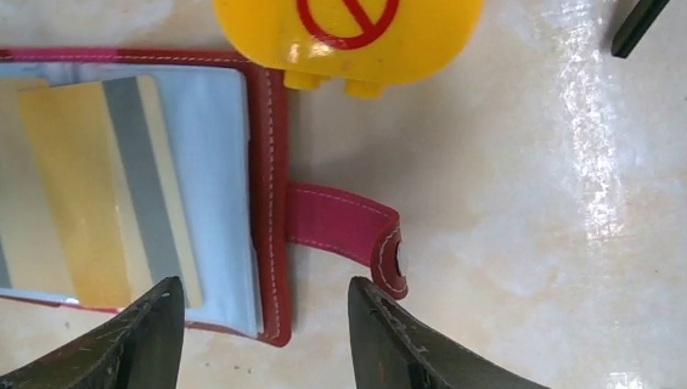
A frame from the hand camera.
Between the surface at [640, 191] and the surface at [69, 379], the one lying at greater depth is the surface at [640, 191].
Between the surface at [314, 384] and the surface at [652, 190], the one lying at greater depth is the surface at [314, 384].
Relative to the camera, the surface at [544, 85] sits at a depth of 6.0 inches.
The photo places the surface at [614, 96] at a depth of 5.9 inches.
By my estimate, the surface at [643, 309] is 6.7 inches from the camera.
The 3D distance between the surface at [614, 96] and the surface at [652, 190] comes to 1.2 inches.
